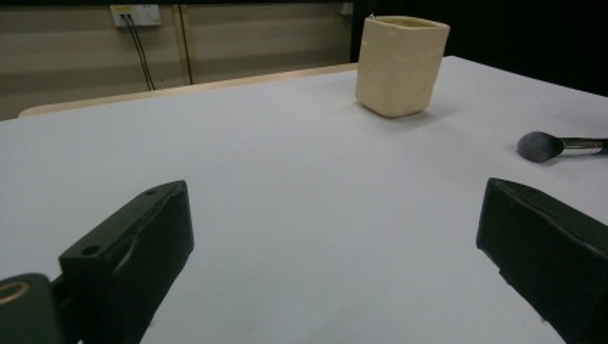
Input: How far away does the spot at (266,198) sit from the point where this was shot (inches)?
Output: 10.1
Input: Say whether the spot at (270,252) sits closer to the lens than the spot at (416,68) does.
Output: yes
Input: What is the distance between the camera and the spot at (118,263) (inches)?
Output: 2.4
Input: From the camera, how far is the spot at (405,187) (inches)?
Output: 10.9
Input: Which has the larger distance to the camera, the spot at (306,39) or the spot at (559,306)?
Output: spot at (306,39)
